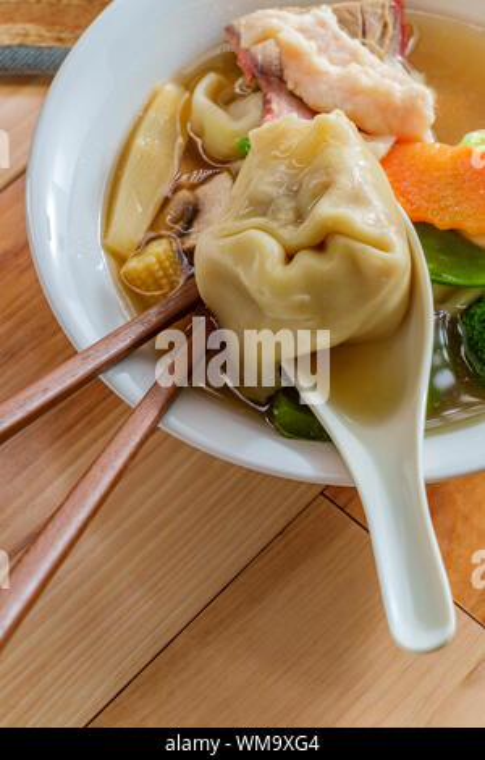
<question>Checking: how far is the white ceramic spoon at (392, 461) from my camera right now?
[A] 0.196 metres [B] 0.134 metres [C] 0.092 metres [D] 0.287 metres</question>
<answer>D</answer>
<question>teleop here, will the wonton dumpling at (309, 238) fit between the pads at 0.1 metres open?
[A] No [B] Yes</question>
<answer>B</answer>
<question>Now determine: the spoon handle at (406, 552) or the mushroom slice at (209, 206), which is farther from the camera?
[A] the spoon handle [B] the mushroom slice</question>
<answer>B</answer>
